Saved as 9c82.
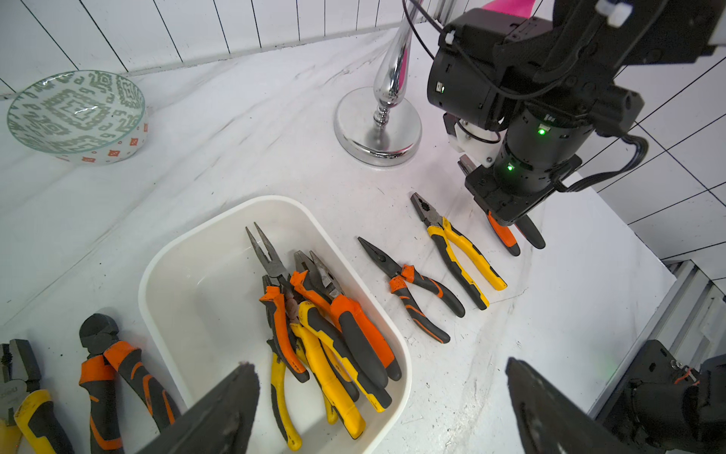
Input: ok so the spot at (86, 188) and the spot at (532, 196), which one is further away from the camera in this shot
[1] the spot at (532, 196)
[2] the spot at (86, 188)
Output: [2]
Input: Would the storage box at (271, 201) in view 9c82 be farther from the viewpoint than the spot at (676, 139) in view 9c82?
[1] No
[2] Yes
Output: [1]
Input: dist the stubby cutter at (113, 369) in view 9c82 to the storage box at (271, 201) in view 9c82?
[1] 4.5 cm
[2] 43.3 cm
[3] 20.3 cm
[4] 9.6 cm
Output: [3]
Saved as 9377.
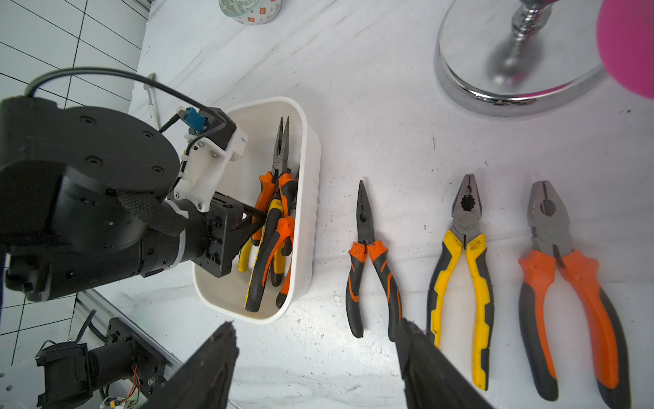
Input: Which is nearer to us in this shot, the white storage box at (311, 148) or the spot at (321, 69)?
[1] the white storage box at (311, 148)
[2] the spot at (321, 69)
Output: [1]
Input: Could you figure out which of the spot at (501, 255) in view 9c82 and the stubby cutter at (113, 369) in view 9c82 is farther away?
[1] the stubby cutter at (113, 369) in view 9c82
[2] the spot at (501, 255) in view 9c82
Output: [2]
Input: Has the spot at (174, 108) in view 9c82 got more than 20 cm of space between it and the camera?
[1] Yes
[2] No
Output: [1]
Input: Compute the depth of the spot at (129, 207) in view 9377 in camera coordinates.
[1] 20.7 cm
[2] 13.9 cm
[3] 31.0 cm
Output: [2]
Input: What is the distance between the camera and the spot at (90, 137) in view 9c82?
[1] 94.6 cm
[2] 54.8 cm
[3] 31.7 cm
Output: [3]
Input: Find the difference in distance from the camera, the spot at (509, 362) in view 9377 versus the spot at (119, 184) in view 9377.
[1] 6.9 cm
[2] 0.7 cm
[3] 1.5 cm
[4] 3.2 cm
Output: [1]
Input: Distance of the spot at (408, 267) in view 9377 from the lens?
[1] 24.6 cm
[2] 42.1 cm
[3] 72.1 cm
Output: [1]
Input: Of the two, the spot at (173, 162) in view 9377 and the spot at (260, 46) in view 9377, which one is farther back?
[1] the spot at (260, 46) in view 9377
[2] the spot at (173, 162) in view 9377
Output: [1]
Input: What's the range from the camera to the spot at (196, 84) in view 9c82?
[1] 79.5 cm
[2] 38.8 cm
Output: [2]
